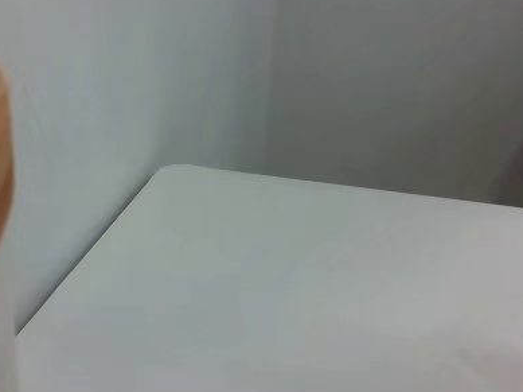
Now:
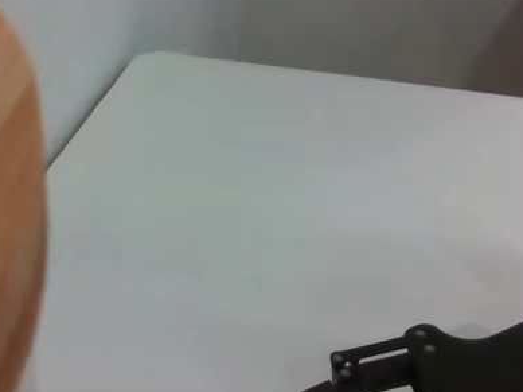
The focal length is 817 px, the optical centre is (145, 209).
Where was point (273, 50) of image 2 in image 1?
[297, 166]
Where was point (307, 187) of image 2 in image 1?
[320, 291]
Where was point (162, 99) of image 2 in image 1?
[183, 207]
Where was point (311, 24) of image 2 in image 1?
[333, 142]
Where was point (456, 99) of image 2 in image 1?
[468, 209]
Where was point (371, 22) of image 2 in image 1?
[392, 139]
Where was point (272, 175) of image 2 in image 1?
[287, 279]
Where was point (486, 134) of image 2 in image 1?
[497, 243]
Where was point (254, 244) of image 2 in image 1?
[268, 344]
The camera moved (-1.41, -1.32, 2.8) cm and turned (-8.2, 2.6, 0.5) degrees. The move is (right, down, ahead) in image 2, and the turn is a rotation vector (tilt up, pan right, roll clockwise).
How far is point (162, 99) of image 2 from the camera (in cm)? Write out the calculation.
Match in image 1: (183, 207)
Lens distortion: small
With the camera's turn undone = (183, 207) rotated by (8.2, -2.6, -0.5) degrees = (146, 89)
Disparity in x = 146 - 162 = -16 px
Pixels from centre = 146 - 145 = 1 px
Depth = (focal length * move right - pixels from centre * move ahead) / disparity = (817 * (-1.41) - 1 * 2.8) / (-16) = (-1151.97 - 2.8) / (-16) = -1154.77 / (-16) = 72.2 cm
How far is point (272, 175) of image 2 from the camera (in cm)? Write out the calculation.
Match in image 1: (287, 279)
Lens distortion: small
With the camera's turn undone = (287, 279) rotated by (8.2, -2.6, -0.5) degrees = (249, 161)
Disparity in x = 249 - 272 = -23 px
Pixels from centre = 249 - 145 = 104 px
Depth = (focal length * move right - pixels from centre * move ahead) / disparity = (817 * (-1.41) - 104 * 2.8) / (-23) = (-1151.97 - 291.2) / (-23) = -1443.17 / (-23) = 62.7 cm
